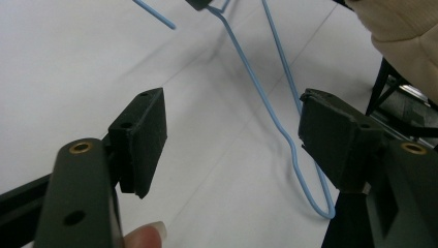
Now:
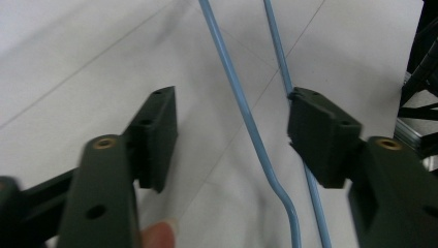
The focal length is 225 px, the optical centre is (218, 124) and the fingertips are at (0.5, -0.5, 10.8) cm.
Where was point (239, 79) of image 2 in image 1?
[256, 80]
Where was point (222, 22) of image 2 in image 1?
[242, 44]
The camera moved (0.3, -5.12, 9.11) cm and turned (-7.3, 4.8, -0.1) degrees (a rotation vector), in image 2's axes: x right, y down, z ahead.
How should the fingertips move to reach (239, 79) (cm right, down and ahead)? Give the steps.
In image 1: (256, 80)
Lens distortion: small
Without the rotation = (256, 80) rotated by (7.3, -4.8, 0.1) degrees = (238, 50)
Disparity in y = 50 − 79 = -29 px
Pixels from centre = 50 − 124 = -74 px
Depth = (focal length × move down − pixels from centre × move ahead) / disparity = (225 × (-5.12) − (-74) × 9.11) / (-29) = (-1152 − (-674.14)) / (-29) = -477.86 / (-29) = 16.5 cm
Right of the camera = (x − centre x) × depth / focal length = (239 − 218) × 16.5 / 225 = 1.5 cm
Down from the camera = (y − centre y) × depth / focal length = (79 − 124) × 16.5 / 225 = -3.3 cm
From the fingertips = (right, down, depth) − fingertips = (1.5, -3.3, 16.5) − (0.5, -0.5, 10.8) = (1.0, -2.8, 5.7) cm
Between the fingers? no
